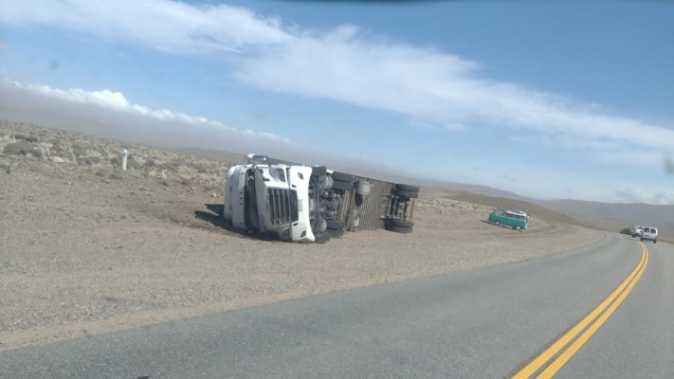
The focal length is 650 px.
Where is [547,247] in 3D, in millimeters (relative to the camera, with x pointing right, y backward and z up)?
(11047, -33938, -3060)

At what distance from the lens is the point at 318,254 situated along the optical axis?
709 inches

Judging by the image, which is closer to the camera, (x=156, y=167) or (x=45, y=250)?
(x=45, y=250)

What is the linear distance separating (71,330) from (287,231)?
12.6 metres

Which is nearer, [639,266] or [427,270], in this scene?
[427,270]

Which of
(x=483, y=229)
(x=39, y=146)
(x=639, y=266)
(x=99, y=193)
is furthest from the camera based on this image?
(x=483, y=229)

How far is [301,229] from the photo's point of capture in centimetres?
2009

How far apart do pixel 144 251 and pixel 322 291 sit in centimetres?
502

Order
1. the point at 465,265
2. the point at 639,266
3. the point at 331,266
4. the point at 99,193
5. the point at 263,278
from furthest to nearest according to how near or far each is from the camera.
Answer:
the point at 639,266
the point at 99,193
the point at 465,265
the point at 331,266
the point at 263,278

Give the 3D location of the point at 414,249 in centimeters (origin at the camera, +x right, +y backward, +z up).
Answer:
(277, -2305, -215)

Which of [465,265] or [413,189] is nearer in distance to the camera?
[465,265]

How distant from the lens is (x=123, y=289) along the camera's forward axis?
33.4 feet

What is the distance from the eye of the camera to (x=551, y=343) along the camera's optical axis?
9102mm

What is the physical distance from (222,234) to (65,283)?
32.2 ft

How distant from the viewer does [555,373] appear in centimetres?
745

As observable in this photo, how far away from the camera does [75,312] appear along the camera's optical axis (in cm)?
836

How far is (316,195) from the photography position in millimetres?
21203

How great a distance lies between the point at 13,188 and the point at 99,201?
265cm

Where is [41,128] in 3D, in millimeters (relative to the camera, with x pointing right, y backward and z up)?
(-35796, -78250, 7400)

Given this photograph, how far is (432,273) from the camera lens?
53.7 ft

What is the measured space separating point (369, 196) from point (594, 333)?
17880 mm

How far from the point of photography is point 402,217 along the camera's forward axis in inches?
1201

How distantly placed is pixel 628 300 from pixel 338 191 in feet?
38.0
